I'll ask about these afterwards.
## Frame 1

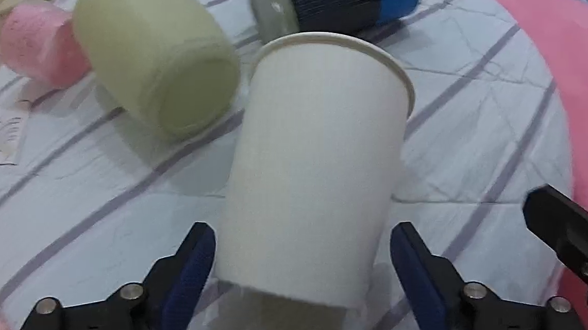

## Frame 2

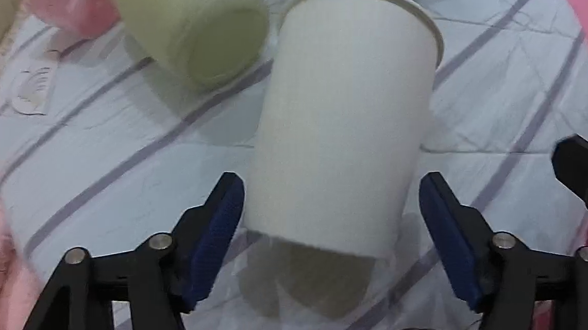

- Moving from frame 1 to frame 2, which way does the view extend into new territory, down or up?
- Down.
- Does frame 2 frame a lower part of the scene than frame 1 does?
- Yes.
